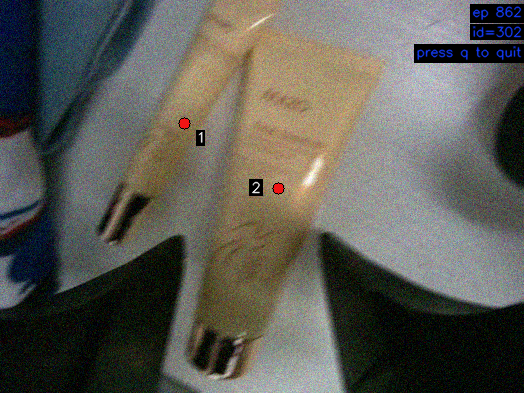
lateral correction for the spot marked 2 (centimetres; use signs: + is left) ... -1.1
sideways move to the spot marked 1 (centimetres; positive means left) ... +2.7
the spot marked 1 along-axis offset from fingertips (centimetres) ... 2.9
